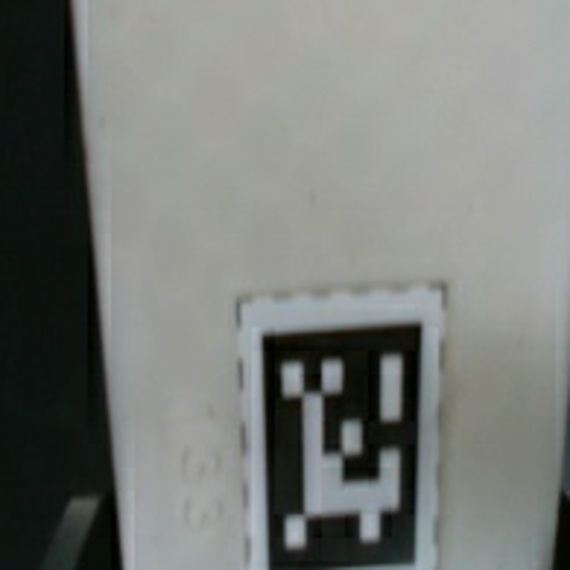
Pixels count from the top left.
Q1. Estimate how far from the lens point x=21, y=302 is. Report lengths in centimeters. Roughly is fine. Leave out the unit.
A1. 23

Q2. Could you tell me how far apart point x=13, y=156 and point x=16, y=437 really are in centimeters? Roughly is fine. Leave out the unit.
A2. 8

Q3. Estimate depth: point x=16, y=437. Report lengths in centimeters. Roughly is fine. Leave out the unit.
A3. 24

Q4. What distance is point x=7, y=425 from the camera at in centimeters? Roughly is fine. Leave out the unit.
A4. 24

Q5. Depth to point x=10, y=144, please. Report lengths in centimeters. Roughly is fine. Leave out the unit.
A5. 21

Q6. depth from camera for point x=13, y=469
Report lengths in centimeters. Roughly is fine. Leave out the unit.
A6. 24

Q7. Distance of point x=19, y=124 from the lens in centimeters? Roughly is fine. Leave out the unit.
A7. 21

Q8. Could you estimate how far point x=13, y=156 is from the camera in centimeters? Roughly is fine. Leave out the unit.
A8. 22

